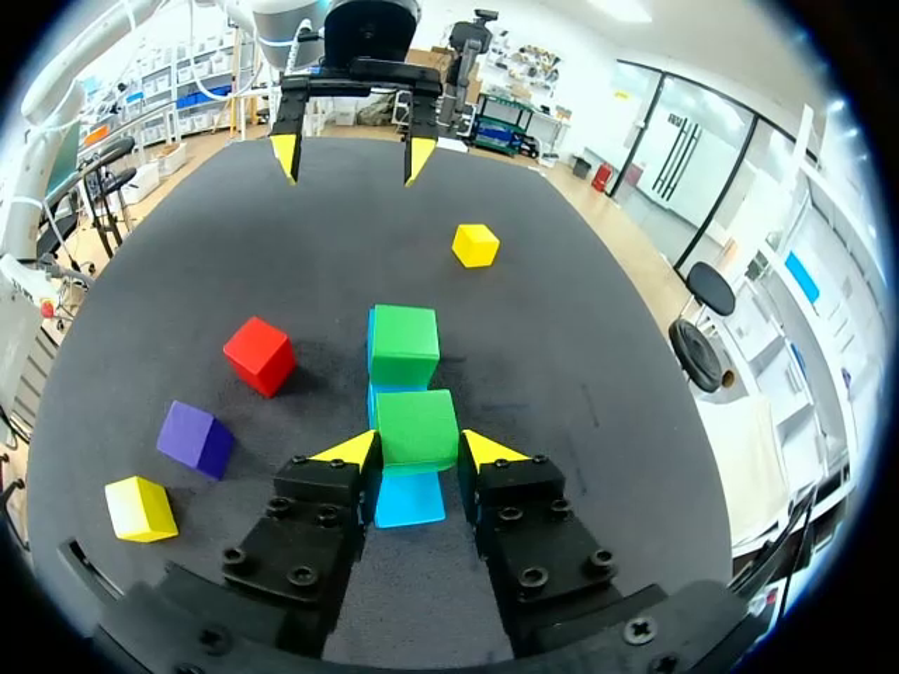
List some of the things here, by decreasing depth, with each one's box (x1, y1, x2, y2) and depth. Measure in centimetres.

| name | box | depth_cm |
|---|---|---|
| red bin | [591, 163, 612, 192] | 350.1 |
| yellow cube | [452, 223, 500, 268] | 25.8 |
| red cube | [223, 317, 296, 397] | 14.3 |
| blue cube | [375, 472, 445, 528] | 11.4 |
| purple cube | [157, 400, 233, 480] | 10.3 |

